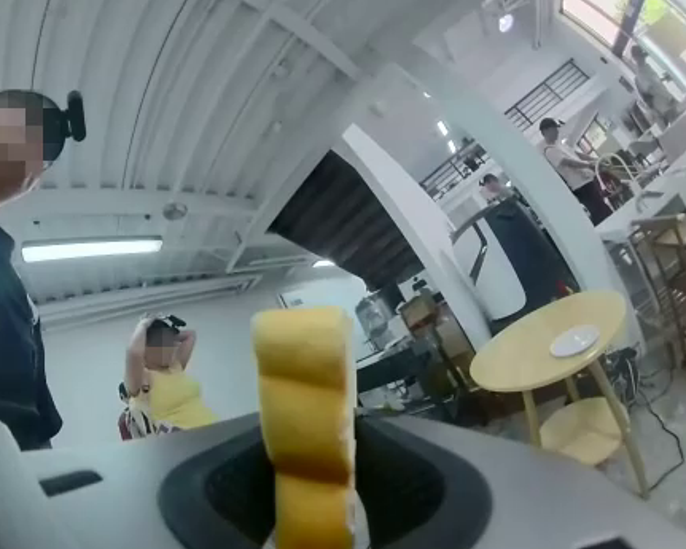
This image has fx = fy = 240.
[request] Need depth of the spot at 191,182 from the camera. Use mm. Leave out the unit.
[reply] 1843
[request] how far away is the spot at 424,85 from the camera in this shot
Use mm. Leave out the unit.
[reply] 1380
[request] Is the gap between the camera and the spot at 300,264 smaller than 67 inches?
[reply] no
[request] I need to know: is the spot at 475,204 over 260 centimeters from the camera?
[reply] yes
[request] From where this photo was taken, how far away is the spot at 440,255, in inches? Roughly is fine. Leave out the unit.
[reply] 76
